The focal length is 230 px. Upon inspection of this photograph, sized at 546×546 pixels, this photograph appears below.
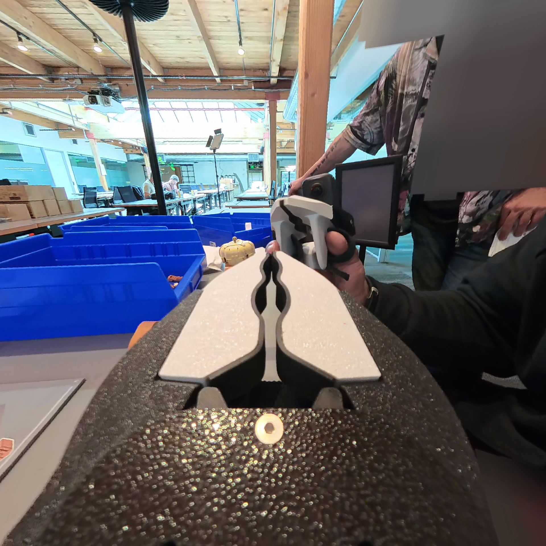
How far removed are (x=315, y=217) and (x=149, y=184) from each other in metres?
5.427

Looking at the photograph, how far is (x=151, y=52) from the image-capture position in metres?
4.427

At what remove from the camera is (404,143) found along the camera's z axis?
75.9cm

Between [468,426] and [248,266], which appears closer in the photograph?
[248,266]

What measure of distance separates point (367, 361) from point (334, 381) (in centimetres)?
1.3

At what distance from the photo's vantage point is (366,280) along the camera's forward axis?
0.943 ft

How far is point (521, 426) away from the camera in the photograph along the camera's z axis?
0.260 m

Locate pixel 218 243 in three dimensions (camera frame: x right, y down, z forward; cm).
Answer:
(-20.8, -11.3, 88.0)

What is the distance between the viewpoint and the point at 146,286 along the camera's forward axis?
275 mm

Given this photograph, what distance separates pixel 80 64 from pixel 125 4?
498.5 centimetres

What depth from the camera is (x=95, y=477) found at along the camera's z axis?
0.042 meters

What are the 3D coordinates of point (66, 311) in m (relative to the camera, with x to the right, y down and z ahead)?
(-0.253, 0.047, 0.281)

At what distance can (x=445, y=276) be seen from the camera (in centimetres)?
84.0

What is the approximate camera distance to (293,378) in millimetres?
71

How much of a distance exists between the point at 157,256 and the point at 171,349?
0.442m

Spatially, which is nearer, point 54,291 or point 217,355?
point 217,355

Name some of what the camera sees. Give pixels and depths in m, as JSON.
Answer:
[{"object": "patterned shirt", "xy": [395, 97], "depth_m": 0.743}, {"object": "gold pumpkin-shaped toy", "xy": [236, 248], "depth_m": 0.486}, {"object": "tabletop", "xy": [59, 363], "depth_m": 0.257}, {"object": "dark monitor", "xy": [369, 201], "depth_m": 0.834}]

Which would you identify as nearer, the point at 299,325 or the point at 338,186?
the point at 299,325
